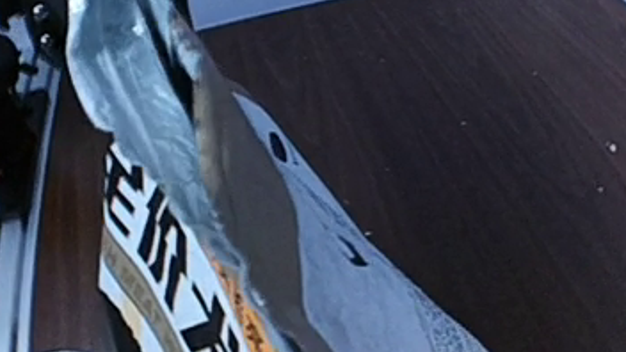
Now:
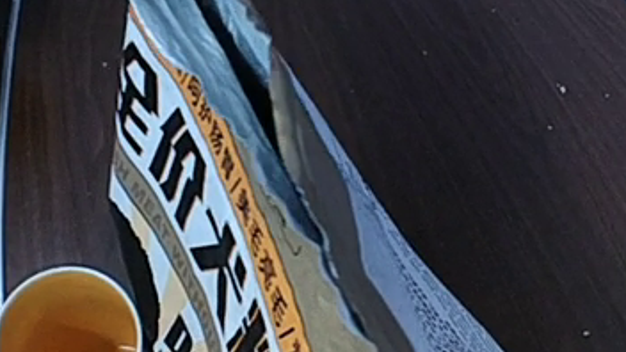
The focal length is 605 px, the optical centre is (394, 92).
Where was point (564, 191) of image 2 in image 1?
[620, 256]
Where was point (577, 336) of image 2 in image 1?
out of view
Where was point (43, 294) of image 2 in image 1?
out of view
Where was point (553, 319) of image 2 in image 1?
out of view
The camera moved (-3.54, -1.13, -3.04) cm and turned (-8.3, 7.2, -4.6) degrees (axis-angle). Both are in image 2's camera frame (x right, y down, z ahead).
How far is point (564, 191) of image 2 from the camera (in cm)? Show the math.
Same point in image 1: (620, 256)
Lens distortion: too large to triangulate
Depth ≈ 50.2 cm
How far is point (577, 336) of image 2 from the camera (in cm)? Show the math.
Same point in image 1: out of view, so can't triangulate
Depth ≈ 41.0 cm
